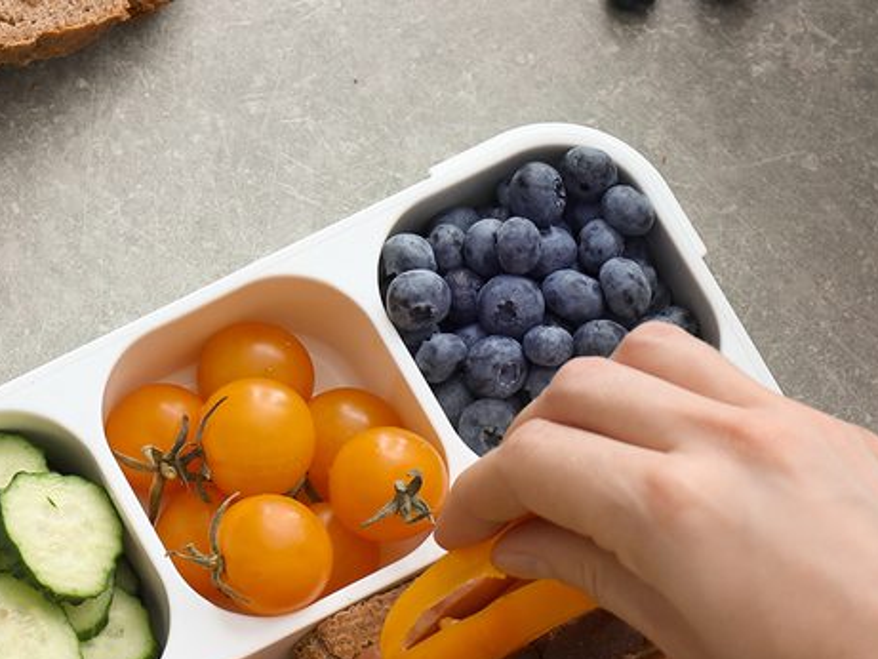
the pile of blueberries located at (526, 286) z distance from camera: 609 mm
the white bento box located at (252, 642) distance from viewpoint: 593 mm
